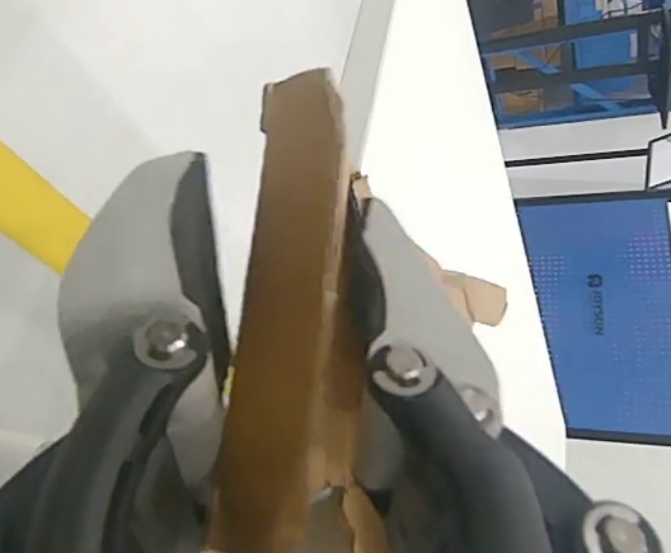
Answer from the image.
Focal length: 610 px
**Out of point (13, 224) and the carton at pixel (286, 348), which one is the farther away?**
The farther one is point (13, 224).

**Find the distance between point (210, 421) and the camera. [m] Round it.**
Approximately 0.09 m.

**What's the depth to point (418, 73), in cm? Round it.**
Looks like 24 cm.

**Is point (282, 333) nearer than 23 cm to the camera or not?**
yes

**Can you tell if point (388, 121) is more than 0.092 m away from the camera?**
yes

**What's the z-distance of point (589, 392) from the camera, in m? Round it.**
Estimated at 3.49 m.

